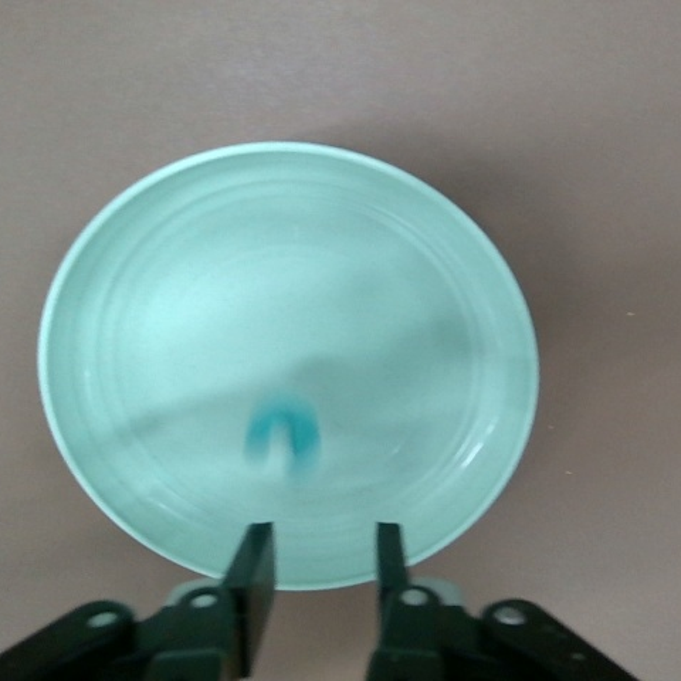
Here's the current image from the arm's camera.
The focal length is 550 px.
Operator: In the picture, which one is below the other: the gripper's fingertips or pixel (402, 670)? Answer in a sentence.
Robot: In the picture, pixel (402, 670) is below the gripper's fingertips.
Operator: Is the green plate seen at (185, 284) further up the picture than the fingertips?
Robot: Yes.
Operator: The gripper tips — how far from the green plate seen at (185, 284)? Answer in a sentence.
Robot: I'd put it at 4.7 inches.
